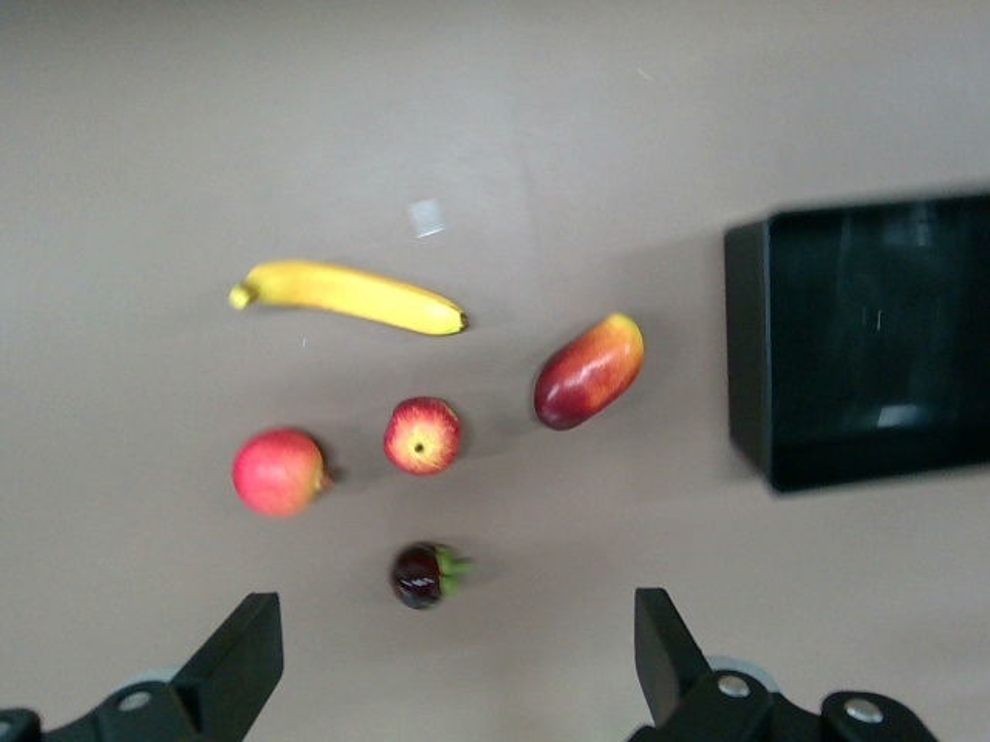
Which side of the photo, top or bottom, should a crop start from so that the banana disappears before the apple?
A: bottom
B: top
B: top
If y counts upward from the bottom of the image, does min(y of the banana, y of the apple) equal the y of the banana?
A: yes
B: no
B: no
